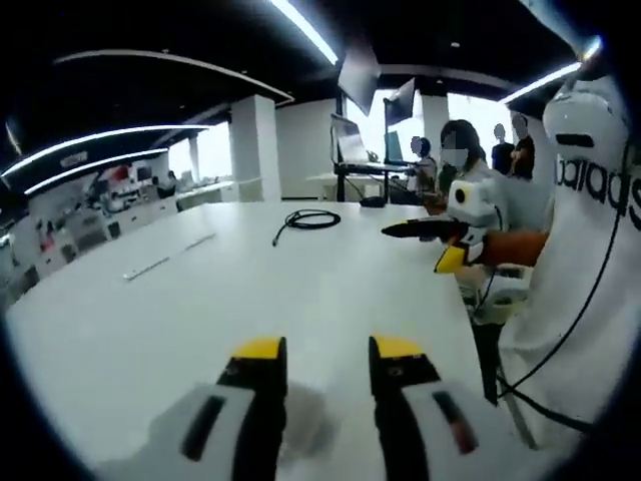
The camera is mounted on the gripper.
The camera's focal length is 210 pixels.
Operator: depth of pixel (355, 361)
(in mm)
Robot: 163 mm, roughly.
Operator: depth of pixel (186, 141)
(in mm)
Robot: 4312 mm, roughly.
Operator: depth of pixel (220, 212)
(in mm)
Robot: 576 mm, roughly.
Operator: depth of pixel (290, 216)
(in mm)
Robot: 504 mm, roughly.
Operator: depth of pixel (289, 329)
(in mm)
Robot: 201 mm, roughly.
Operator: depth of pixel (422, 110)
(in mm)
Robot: 3114 mm, roughly.
